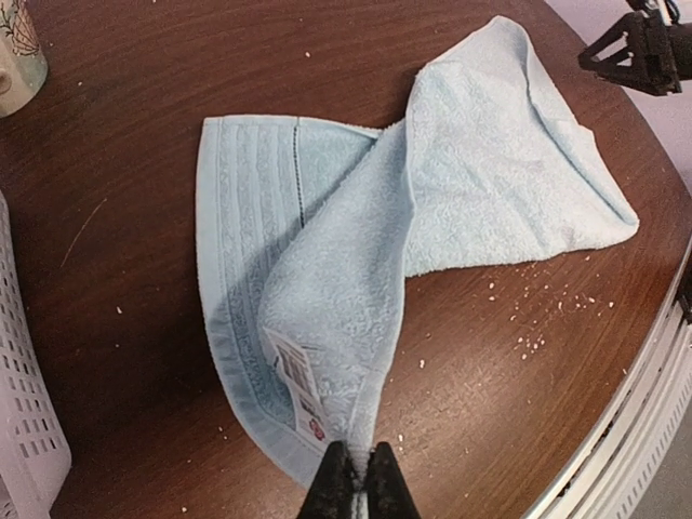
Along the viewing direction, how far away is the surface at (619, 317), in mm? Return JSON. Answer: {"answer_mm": 296}
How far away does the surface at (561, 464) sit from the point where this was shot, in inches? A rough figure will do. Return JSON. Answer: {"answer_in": 9}
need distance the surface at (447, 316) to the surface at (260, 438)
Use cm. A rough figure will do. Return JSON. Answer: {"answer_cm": 15}
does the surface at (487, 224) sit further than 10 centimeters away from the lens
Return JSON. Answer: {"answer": true}
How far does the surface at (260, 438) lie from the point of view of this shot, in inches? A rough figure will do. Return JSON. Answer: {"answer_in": 7}
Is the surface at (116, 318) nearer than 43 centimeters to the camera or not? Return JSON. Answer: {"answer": true}
